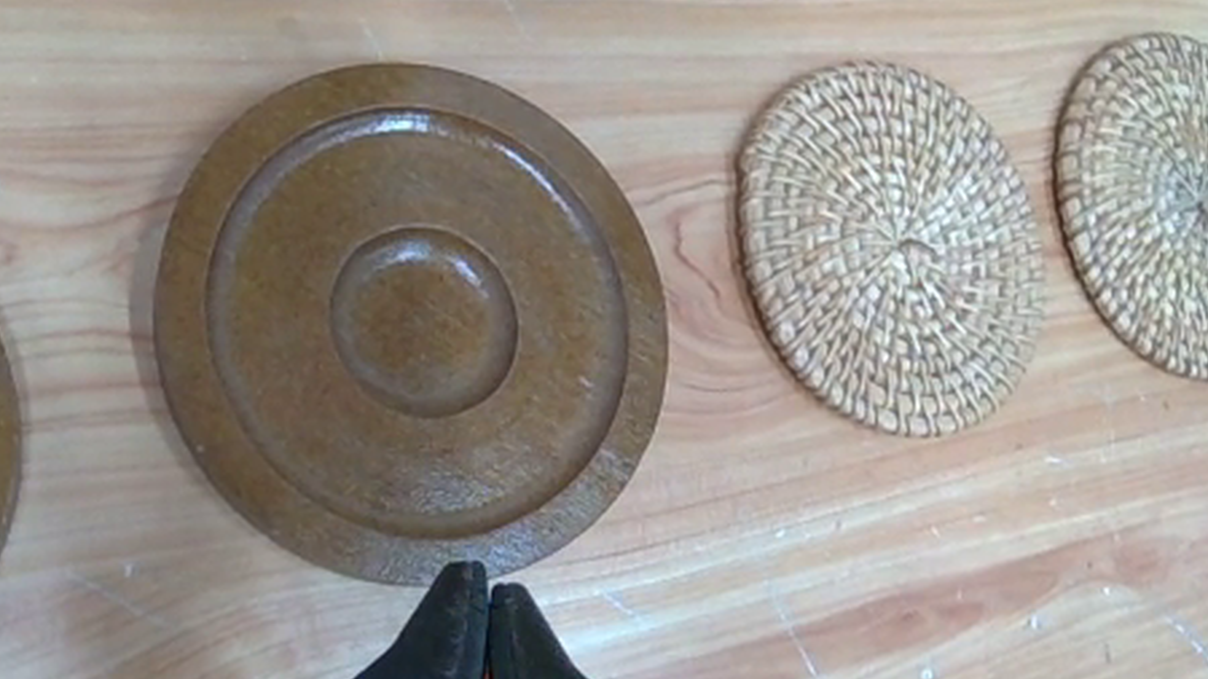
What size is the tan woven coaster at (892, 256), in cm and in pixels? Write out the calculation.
Real size ≈ 9.7 cm
Edge pixels: (831, 70), (951, 429)
Size in the image = √((951 − 831)² + (429 − 70)²) = 379 px
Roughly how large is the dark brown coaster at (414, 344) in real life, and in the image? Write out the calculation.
Real size ≈ 10.7 cm
Edge pixels: (410, 65), (410, 581)
Size in the image = 581 − 65 = 516 px
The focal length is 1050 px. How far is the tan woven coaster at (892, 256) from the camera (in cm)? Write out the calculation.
Depth = focal length × real size / size in the image = 1050 × 9.7 / 379 = 26.9 cm
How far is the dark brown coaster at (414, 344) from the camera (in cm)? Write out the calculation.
Depth = focal length × real size / size in the image = 1050 × 10.7 / 516 = 21.8 cm
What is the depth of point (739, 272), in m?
0.26
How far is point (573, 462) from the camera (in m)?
0.23
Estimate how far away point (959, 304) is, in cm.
27.3
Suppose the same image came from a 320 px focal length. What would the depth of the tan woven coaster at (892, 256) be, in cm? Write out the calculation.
Depth = focal length × real size / size in the image = 320 × 9.7 / 379 = 8.2 cm
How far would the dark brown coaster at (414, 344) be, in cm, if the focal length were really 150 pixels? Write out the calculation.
Depth = focal length × real size / size in the image = 150 × 10.7 / 516 = 3.1 cm
